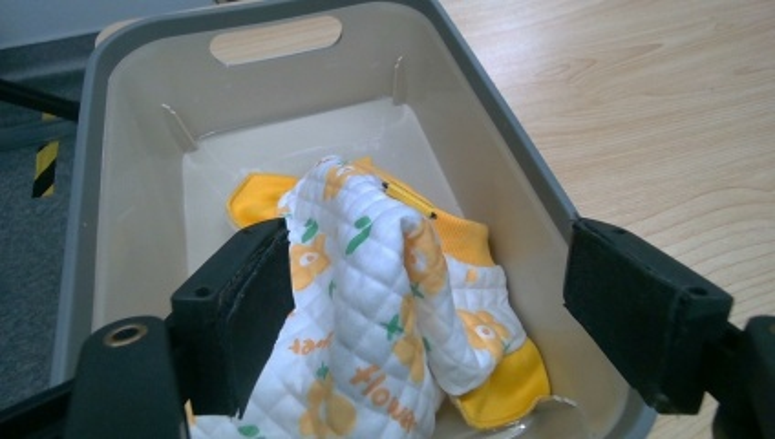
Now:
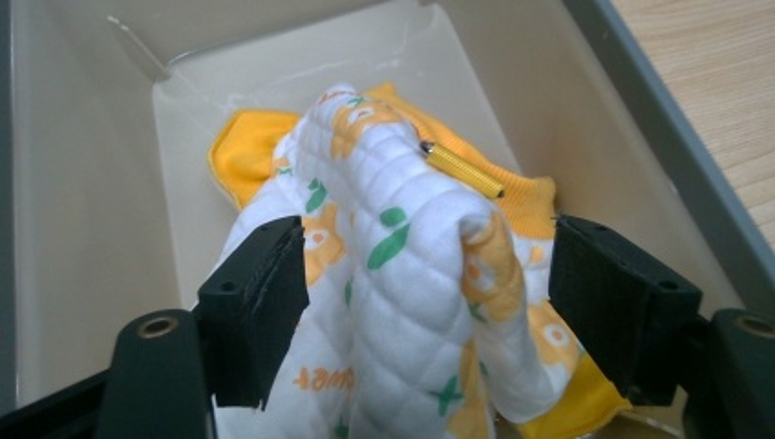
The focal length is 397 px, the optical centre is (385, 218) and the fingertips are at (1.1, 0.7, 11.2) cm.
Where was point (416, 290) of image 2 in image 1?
[375, 260]
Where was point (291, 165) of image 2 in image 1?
[291, 211]
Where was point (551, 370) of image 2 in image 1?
[478, 351]
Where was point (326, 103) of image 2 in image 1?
[321, 165]
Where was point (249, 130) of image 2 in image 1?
[259, 188]
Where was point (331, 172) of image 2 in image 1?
[322, 211]
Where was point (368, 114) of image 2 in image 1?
[350, 170]
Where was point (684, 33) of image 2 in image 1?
[588, 131]
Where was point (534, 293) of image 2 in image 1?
[471, 304]
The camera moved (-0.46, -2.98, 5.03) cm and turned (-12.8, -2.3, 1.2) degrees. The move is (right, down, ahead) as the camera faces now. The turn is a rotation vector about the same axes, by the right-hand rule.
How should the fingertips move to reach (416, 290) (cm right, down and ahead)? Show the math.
In image 1: (375, 260)
Lens distortion: small
Corrected for the turn = (375, 260) rotated by (12.8, 2.3, -1.2) degrees = (391, 171)
Parallax in y = 171 - 290 = -119 px
Pixels from centre = 171 - 218 = -47 px
Depth = (focal length × move down - pixels from centre × move ahead) / parallax = (397 × (-2.98) - (-47) × 5.03) / (-119) = (-1183.06 - (-236.41)) / (-119) = -946.65 / (-119) = 8.0 cm
Right of the camera = (x - centre x) × depth / focal length = (416 - 385) × 8.0 / 397 = 0.6 cm
Down from the camera = (y - centre y) × depth / focal length = (290 - 218) × 8.0 / 397 = 1.5 cm
From the fingertips = (right, down, depth) - fingertips = (0.6, 1.5, 8.0) - (1.1, 0.7, 11.2) = (-0.5, 0.8, -3.2) cm
Is that point where the fingertips would close? maybe
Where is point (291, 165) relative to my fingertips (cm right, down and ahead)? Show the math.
In image 1: (291, 211)
Lens distortion: small
Corrected for the turn = (291, 211) rotated by (12.8, 2.3, -1.2) degrees = (304, 123)
Parallax in y = 123 - 165 = -42 px
Pixels from centre = 123 - 218 = -95 px
Depth = (focal length × move down - pixels from centre × move ahead) / parallax = (397 × (-2.98) - (-95) × 5.03) / (-42) = (-1183.06 - (-477.85)) / (-42) = -705.21 / (-42) = 16.8 cm
Right of the camera = (x - centre x) × depth / focal length = (291 - 385) × 16.8 / 397 = -4.0 cm
Down from the camera = (y - centre y) × depth / focal length = (165 - 218) × 16.8 / 397 = -2.2 cm
From the fingertips = (right, down, depth) - fingertips = (-4.0, -2.2, 16.8) - (1.1, 0.7, 11.2) = (-5.1, -2.9, 5.6) cm
Is that point where the fingertips would close? no
